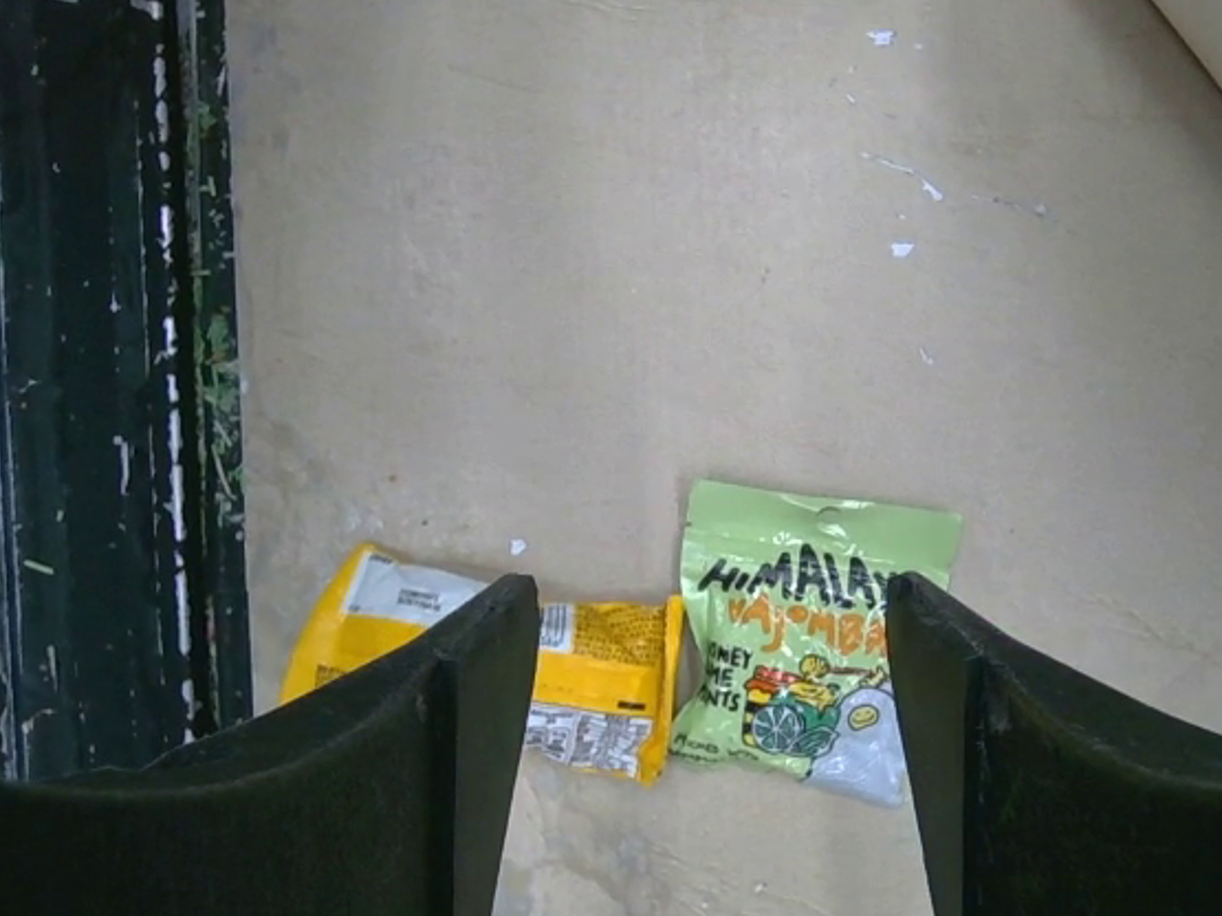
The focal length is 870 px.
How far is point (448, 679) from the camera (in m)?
0.10
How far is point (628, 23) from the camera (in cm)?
29.2
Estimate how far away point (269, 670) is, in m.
0.30
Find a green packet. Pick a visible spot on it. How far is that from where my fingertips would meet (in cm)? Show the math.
Where the fingertips would meet: at (710, 590), depth ≈ 15.0 cm
Green packet: at (787, 573), depth ≈ 28.5 cm
Forward = object depth - fingertip depth = 28.5 - 15.0 = 13.5 cm
Right of the fingertips ≈ 2.4 cm
Down from the fingertips ≈ 0.9 cm
Straight-line distance = √(forward² + right² + down²) = √(13.5² + 2.4² + 0.9²) = 13.7 cm
